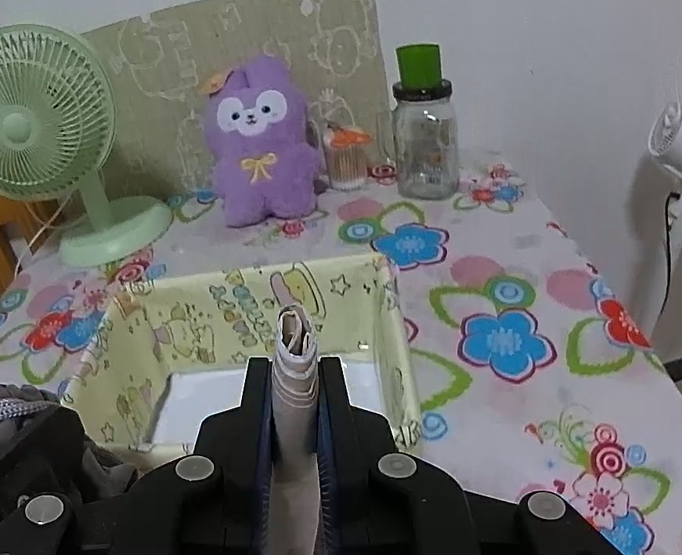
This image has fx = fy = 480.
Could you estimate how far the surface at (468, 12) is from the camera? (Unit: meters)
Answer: It's roughly 0.583 meters from the lens.
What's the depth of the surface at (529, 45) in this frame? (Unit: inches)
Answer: Maybe 24.0 inches.
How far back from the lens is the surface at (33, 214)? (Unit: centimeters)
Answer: 65.7 centimeters, roughly.
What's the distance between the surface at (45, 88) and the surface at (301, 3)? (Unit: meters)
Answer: Close to 0.351 meters.
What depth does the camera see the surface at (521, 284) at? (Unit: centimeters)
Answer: Maybe 42.7 centimeters.
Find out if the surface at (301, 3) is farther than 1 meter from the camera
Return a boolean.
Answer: false
